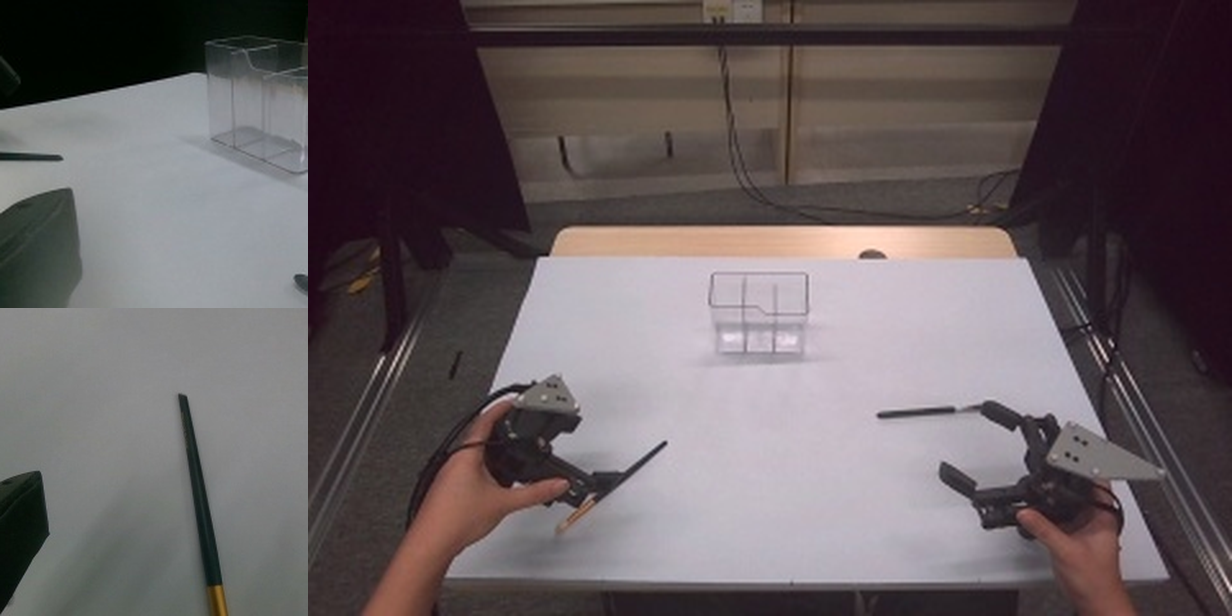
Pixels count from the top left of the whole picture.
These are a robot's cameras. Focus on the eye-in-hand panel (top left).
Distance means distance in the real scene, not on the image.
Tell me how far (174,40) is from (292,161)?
0.83 metres

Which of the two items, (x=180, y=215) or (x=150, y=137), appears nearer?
(x=180, y=215)

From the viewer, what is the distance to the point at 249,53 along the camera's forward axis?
373mm

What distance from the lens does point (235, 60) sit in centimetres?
35.8

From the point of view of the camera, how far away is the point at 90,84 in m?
0.98

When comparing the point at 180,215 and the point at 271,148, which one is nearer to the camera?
the point at 180,215

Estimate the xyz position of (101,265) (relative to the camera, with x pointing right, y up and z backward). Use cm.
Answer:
(-3.1, -6.9, -25.6)

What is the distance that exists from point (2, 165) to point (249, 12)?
106.9cm

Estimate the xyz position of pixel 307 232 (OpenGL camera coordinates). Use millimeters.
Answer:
(102, -52, -255)

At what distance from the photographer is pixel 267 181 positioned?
12.87 inches

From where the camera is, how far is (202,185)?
13.28 inches

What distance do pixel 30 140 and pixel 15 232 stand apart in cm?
42.2

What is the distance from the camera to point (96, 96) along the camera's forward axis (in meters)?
0.65

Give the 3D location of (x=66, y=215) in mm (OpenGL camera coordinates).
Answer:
(-17, -13, -87)

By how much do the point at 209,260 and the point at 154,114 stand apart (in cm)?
31.3

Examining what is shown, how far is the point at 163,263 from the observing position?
0.25 metres

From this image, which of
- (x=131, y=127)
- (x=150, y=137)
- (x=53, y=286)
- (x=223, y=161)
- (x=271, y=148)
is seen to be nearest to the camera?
(x=53, y=286)

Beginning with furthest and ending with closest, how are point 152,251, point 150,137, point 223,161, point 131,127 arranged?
point 131,127
point 150,137
point 223,161
point 152,251

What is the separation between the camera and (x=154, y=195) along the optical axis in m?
0.33

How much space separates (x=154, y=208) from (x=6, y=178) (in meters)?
0.15

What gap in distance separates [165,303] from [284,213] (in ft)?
0.37

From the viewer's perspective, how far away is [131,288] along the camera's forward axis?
0.762 feet
